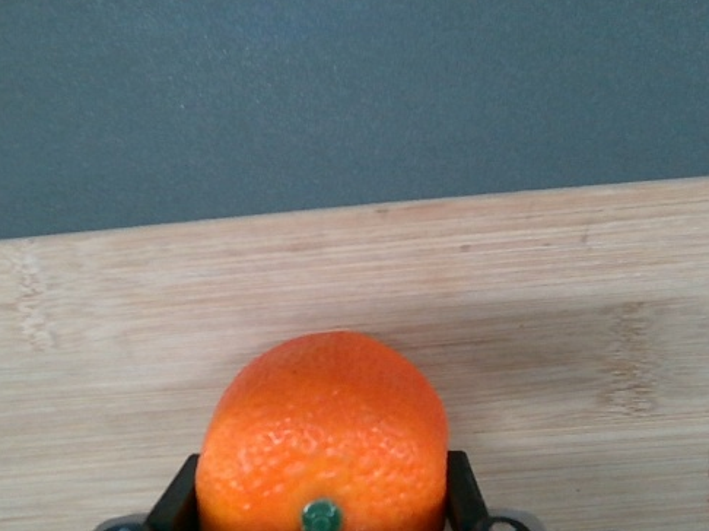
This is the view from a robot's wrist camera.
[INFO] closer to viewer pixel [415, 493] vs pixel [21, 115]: pixel [415, 493]
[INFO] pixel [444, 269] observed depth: 169 mm
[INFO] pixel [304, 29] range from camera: 176 mm
